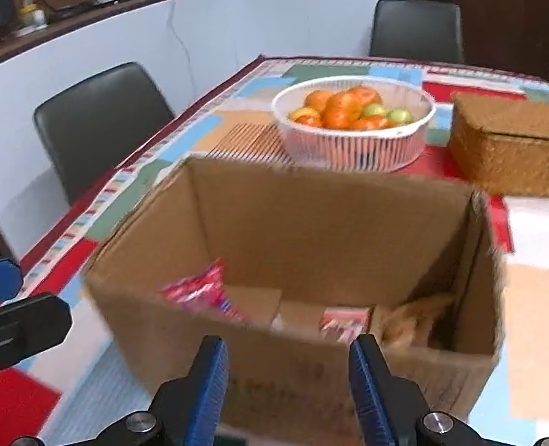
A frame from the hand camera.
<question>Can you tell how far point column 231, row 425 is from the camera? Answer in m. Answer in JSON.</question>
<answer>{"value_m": 0.274}</answer>
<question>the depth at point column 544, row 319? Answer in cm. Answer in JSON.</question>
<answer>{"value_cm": 31.7}</answer>
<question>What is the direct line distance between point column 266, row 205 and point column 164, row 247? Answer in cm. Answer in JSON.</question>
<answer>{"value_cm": 8.6}</answer>
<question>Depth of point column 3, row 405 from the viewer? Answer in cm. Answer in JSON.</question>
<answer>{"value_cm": 29.9}</answer>
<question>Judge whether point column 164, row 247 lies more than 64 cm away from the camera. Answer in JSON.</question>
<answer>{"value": false}</answer>
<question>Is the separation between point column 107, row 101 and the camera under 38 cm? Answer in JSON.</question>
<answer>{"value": false}</answer>
